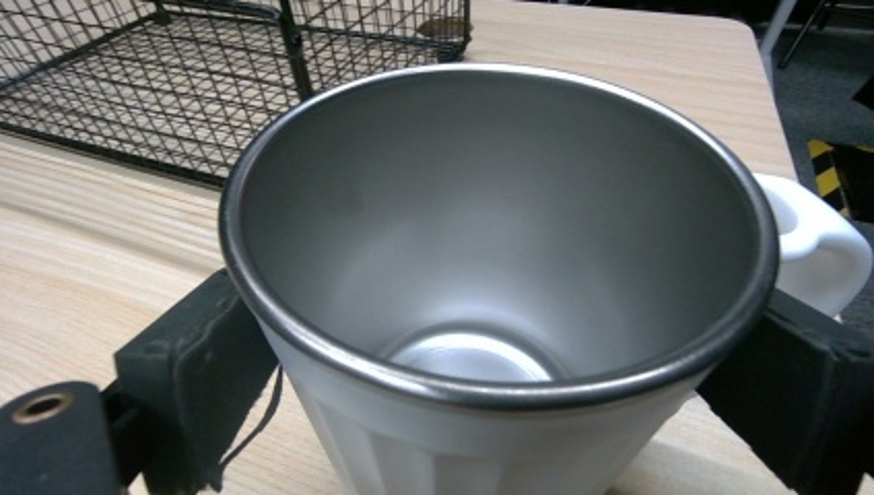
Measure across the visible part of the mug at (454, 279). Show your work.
Physical size ≈ 7.0 cm
Endpoints: (233, 279), (774, 279)
Size in pixels = 774 - 233 = 541 px
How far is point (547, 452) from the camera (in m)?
0.05
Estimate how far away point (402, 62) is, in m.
0.35
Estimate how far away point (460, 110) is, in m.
0.10
